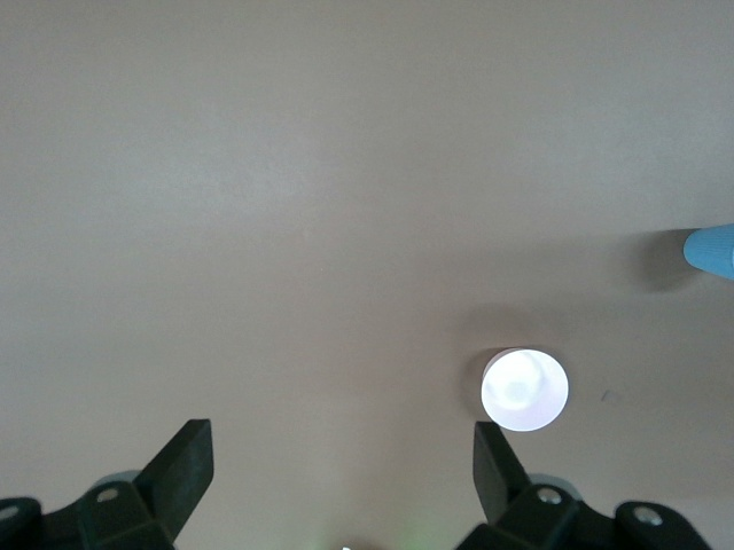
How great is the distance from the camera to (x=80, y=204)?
627 mm

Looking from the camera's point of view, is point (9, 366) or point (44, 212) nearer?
point (44, 212)

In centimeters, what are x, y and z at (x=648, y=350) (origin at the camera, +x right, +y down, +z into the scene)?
(40.3, 10.2, 63.8)

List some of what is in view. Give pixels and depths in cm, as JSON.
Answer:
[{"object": "pink bowl", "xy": [525, 390], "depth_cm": 64.4}, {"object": "table", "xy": [343, 441], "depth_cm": 67.7}]

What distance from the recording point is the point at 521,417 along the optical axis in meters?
0.642

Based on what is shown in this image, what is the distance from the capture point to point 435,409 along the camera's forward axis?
66.4 centimetres

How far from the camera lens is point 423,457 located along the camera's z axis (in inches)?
26.66

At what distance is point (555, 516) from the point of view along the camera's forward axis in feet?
0.317

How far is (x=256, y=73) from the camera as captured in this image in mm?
591

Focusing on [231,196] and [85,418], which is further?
[85,418]

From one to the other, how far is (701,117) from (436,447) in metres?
0.585

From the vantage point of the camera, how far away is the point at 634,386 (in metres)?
0.648

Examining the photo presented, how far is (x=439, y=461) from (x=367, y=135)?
19.34 inches

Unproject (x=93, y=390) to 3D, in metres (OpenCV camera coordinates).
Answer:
(-0.425, 0.169, 0.675)

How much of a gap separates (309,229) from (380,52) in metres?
0.253

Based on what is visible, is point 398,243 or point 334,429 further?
point 334,429

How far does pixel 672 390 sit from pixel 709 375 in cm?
5.5

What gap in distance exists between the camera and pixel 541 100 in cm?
58.5
